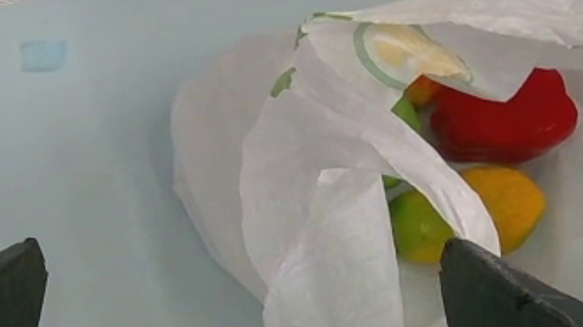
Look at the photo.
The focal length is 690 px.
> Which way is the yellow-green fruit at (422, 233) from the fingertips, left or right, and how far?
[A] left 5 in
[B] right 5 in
[B]
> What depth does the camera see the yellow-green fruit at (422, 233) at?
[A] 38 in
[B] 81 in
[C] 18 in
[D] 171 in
[C]
